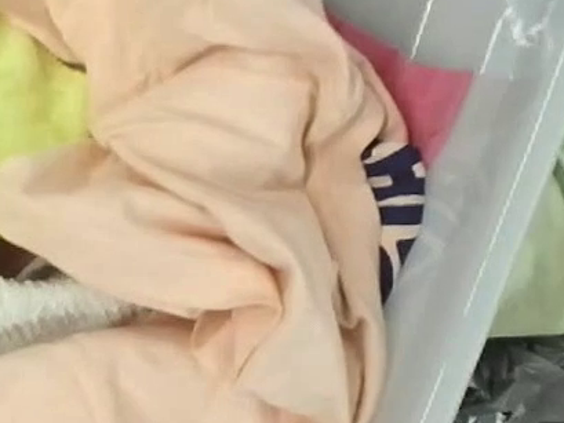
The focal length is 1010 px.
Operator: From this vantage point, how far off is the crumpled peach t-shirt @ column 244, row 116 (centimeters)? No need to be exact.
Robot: 37
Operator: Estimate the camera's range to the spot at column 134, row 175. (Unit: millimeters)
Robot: 360
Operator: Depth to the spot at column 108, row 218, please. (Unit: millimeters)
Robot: 339
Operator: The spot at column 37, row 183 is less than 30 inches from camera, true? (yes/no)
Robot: yes
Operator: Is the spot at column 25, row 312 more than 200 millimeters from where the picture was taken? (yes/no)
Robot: yes
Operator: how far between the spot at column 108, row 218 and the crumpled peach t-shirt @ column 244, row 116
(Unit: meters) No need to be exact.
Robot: 0.07
